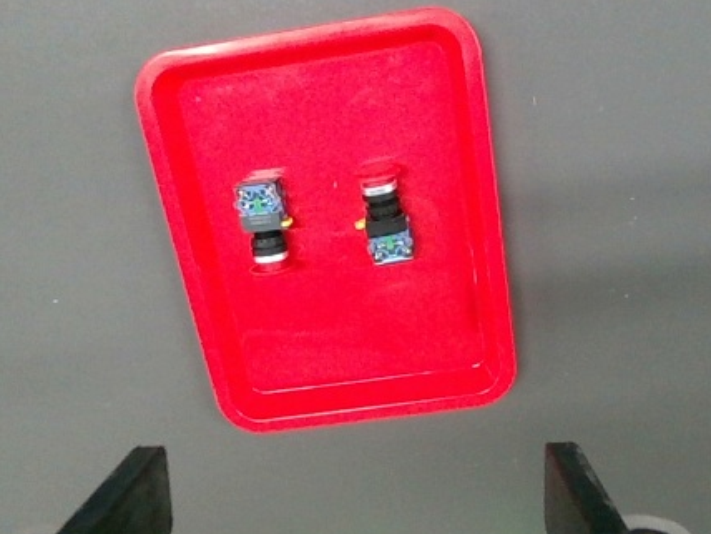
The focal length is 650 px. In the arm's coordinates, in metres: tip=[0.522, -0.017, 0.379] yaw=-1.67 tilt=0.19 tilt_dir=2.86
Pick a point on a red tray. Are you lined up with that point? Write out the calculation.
Red tray: pixel (346, 338)
Where the gripper would land: (403, 193)
Gap right in the picture ≈ -0.053 m
Gap up in the picture ≈ -0.133 m
Picture right, in the arm's axes = (cos(yaw), sin(yaw)) = (cos(-1.67), sin(-1.67)) = (-0.099, -0.995)
Picture up, in the arm's axes = (-sin(yaw), cos(yaw)) = (0.995, -0.099)
Move = gap right · picture right + gap up · picture up = -0.053 · (-0.099, -0.995) + (-0.133) · (0.995, -0.099) = (-0.127, 0.066) m
Target = tip + move = (0.522, -0.017) + (-0.127, 0.066) = (0.395, 0.049) m
Length of the move = √((-0.127)² + 0.066²) = 0.143 m
Lined up (within 0.02 m)? 0.143 ≥ 0.02, so no
